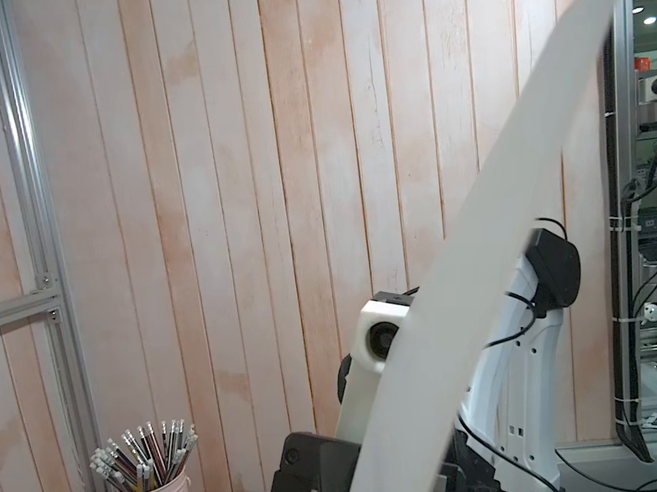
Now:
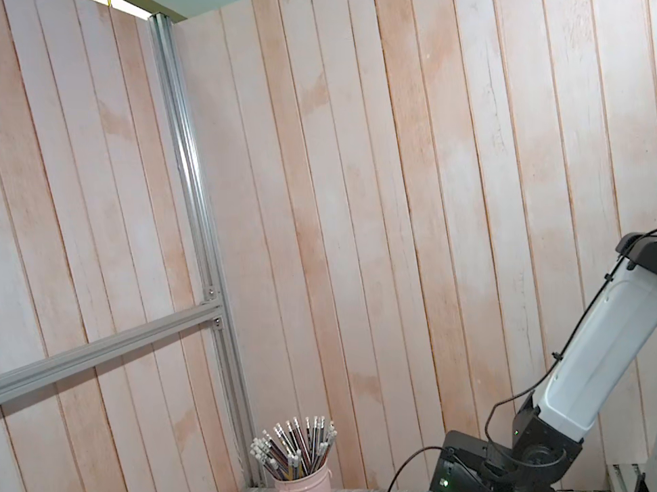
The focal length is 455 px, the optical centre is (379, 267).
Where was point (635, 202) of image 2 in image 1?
[498, 208]
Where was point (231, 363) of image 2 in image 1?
[69, 362]
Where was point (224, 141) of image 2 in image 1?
[68, 103]
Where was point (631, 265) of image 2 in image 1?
moved
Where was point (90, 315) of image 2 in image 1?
out of view
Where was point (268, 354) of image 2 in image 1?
[118, 351]
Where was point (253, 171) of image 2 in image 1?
[104, 143]
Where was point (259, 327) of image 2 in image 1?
[107, 321]
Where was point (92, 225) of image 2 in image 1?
out of view
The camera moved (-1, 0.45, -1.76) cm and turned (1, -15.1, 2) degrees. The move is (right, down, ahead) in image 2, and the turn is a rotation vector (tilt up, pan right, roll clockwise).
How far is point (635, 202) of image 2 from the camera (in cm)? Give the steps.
In image 1: (498, 208)
Lens distortion: small
Corrected for the turn = (498, 208) rotated by (-1, 15.1, -2) degrees = (636, 203)
Shift in x = 636 - 635 = 1 px, too small to triangulate
Depth ≈ 71.0 cm
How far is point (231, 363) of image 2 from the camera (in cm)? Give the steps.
In image 1: (69, 362)
Lens distortion: small
Corrected for the turn = (69, 362) rotated by (-1, 15.1, -2) degrees = (223, 366)
Shift in x = 223 - 231 = -8 px, too small to triangulate
Depth ≈ 95.2 cm
